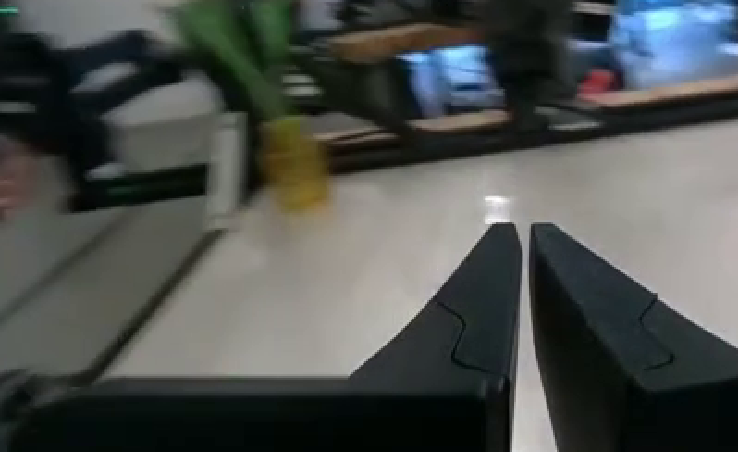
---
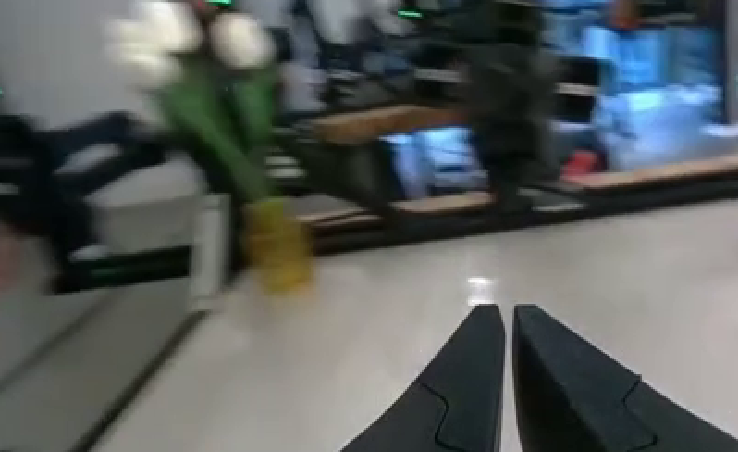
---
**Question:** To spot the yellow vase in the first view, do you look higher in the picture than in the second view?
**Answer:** yes

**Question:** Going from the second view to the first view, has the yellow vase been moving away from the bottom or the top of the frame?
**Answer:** the bottom

